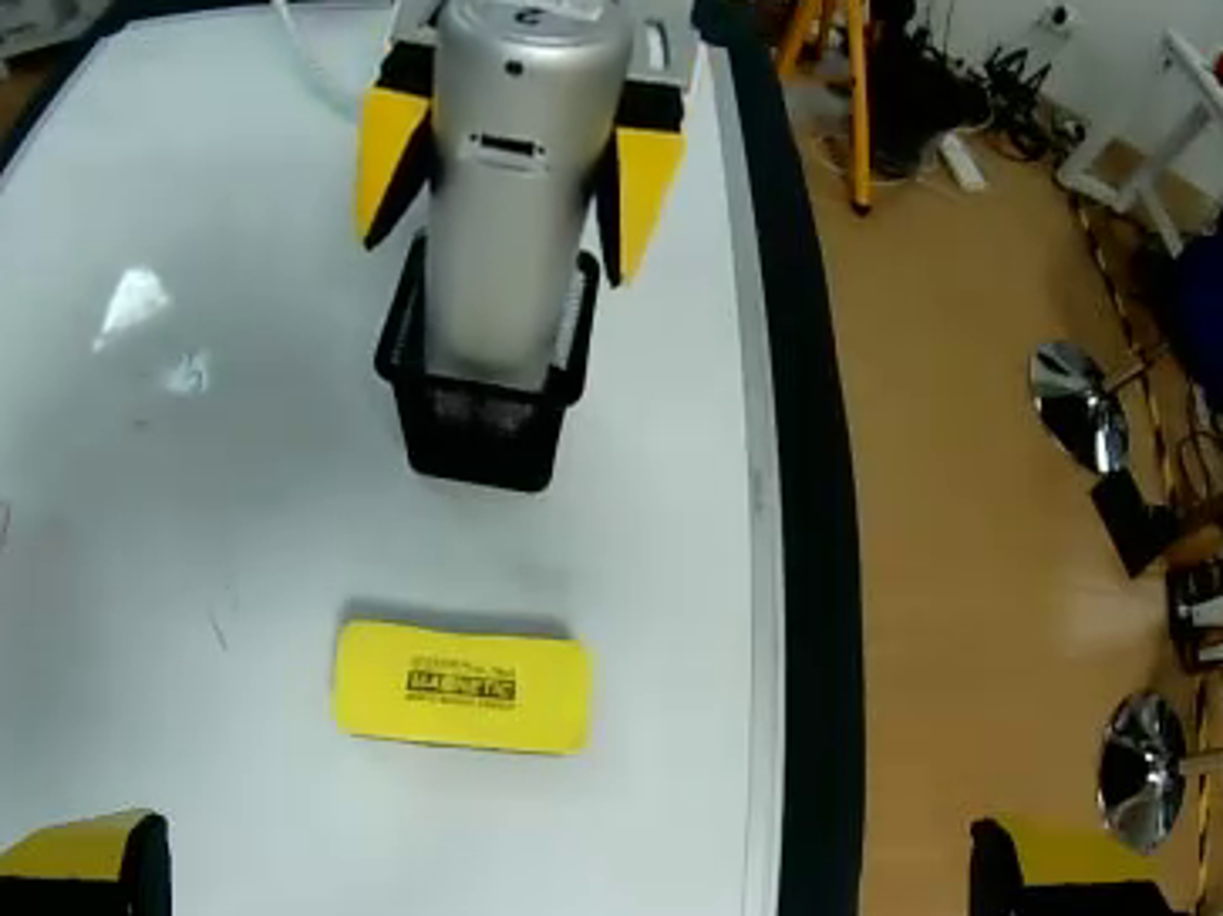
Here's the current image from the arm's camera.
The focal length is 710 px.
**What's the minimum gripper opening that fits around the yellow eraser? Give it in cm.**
4.6 cm.

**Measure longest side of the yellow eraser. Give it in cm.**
10.8 cm.

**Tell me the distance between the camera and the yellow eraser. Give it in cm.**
29.0 cm.

